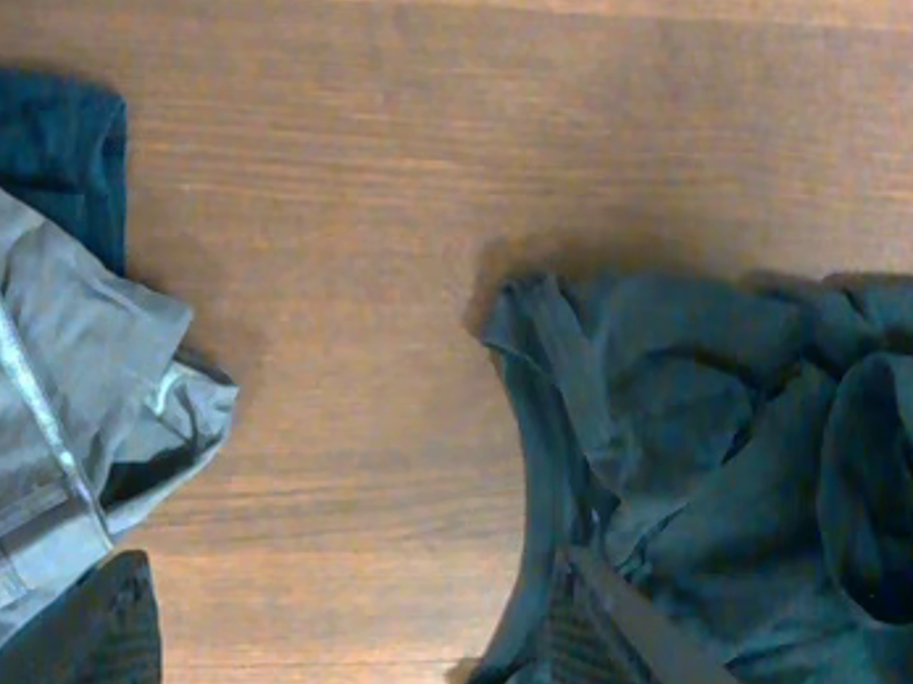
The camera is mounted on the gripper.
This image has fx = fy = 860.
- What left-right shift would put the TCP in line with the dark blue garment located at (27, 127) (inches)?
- left 6.2 inches
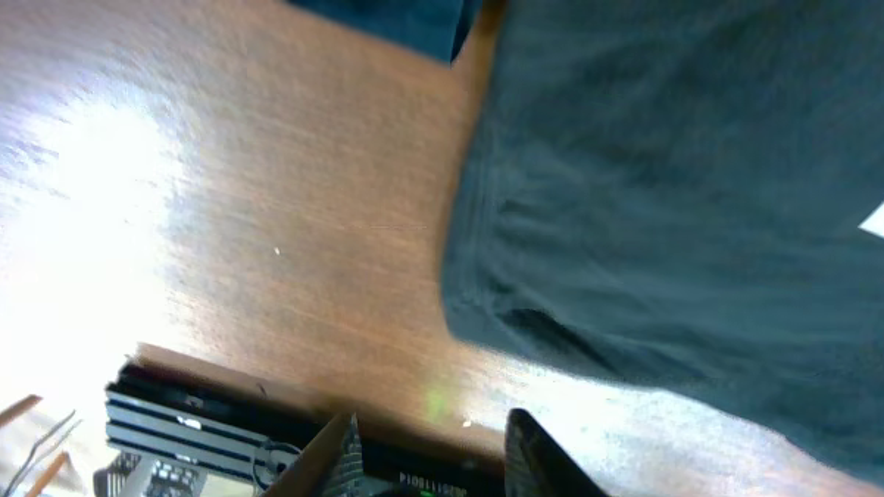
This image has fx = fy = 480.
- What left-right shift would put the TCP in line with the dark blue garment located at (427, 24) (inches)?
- left 0.1 inches
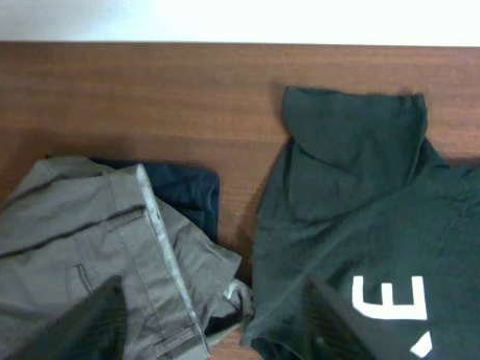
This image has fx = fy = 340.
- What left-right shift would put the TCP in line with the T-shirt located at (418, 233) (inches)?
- right 9.7 inches
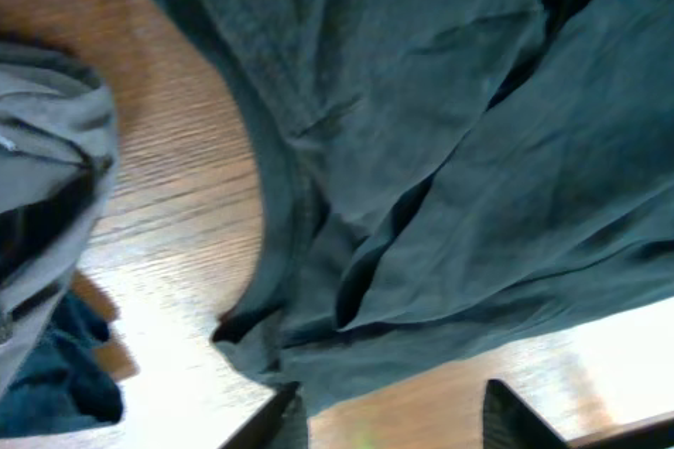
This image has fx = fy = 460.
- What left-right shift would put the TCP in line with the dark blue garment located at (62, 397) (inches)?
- left 6.3 inches
